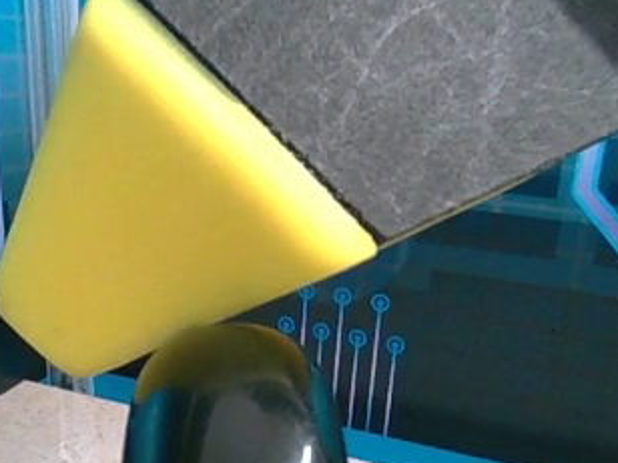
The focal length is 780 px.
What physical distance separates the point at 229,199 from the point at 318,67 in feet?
0.046

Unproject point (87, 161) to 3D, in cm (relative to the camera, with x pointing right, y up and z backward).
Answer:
(-2.1, 0.6, -7.2)

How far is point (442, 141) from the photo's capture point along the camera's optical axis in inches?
2.91

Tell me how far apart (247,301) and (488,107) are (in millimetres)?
29

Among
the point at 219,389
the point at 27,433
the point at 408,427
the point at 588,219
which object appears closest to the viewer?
the point at 219,389

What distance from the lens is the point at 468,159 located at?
74 mm

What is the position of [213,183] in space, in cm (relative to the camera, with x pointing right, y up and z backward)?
(-0.9, 0.4, -7.1)

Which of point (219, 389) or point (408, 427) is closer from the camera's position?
point (219, 389)

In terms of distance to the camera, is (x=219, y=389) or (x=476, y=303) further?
(x=476, y=303)

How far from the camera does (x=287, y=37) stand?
71 millimetres

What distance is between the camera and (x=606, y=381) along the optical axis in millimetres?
681

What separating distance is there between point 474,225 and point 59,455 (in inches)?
16.51

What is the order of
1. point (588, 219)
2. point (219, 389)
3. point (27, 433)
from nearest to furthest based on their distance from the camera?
point (219, 389), point (588, 219), point (27, 433)

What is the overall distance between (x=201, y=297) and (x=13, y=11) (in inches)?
29.57

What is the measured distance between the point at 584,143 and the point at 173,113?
0.039 m

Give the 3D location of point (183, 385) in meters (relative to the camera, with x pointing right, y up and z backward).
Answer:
(-0.011, -0.013, -0.065)

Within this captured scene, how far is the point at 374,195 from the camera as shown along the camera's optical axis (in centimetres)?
7.2

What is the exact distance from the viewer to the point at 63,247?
0.249ft

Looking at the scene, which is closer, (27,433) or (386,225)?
(386,225)

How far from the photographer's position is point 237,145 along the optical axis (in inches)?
2.74

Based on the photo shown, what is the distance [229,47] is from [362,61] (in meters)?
0.012

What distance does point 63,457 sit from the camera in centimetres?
66.6

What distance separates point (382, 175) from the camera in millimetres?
72
